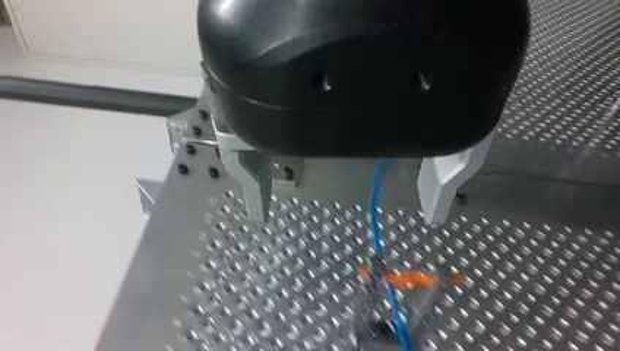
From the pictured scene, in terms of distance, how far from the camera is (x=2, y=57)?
5.882ft

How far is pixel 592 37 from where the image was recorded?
74.4 cm

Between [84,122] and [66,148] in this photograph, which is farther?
[84,122]

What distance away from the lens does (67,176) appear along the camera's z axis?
4.624ft

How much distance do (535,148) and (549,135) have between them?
37mm

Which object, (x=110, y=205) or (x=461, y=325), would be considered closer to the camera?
(x=461, y=325)

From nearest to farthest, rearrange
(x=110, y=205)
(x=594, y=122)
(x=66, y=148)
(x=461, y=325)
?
(x=461, y=325) < (x=594, y=122) < (x=110, y=205) < (x=66, y=148)

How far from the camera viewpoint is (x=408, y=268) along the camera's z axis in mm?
374

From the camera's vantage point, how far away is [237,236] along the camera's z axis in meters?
0.381

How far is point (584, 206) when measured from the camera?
44.7cm

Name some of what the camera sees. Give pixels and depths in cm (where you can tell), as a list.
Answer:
- cable (372, 209)
- orange-marked clip (398, 281): 36.3 cm

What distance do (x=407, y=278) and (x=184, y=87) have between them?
5.259 ft

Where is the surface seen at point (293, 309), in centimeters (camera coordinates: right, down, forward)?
(-1.6, 9.1, 33.6)

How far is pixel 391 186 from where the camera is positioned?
442 millimetres

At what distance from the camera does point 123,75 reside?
1.789 meters

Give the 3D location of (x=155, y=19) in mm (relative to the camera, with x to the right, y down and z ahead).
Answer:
(-596, -635, 1670)

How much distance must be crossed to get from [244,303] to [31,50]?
6.277ft

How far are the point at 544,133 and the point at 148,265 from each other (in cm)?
46.1
